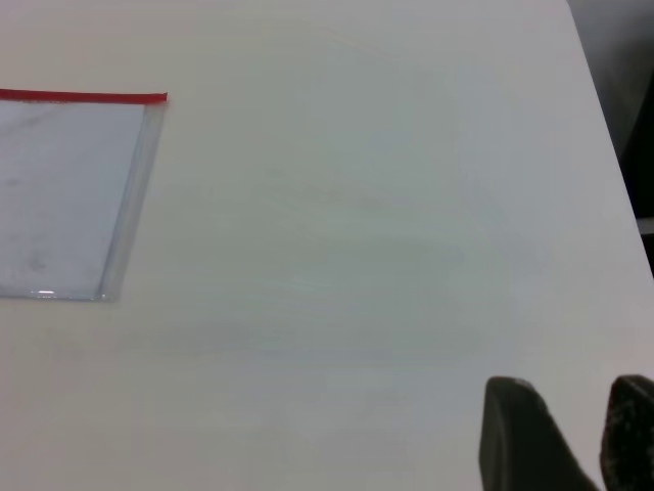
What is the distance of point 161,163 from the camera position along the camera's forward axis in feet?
1.84

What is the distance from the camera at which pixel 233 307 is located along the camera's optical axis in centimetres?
48.5

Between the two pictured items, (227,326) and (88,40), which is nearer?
(227,326)

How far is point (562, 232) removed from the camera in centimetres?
52.0

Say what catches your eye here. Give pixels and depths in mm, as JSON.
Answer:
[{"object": "bag", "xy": [60, 194], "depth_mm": 542}]

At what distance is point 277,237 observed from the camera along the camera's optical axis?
0.52 metres

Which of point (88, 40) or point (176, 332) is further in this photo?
point (88, 40)

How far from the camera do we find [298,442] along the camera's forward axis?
43.4cm

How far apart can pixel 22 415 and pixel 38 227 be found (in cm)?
16.0

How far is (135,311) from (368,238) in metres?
0.20

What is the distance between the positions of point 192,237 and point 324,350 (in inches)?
5.83

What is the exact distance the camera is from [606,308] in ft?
1.58

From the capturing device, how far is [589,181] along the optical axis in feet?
1.80

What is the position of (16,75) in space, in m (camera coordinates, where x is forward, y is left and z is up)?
(0.622, 0.302, 0.174)

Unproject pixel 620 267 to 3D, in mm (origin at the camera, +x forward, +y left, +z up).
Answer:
(501, -239, -13)

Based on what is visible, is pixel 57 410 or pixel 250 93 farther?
pixel 250 93

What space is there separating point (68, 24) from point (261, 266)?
0.37 metres

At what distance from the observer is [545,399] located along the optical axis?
1.457 ft
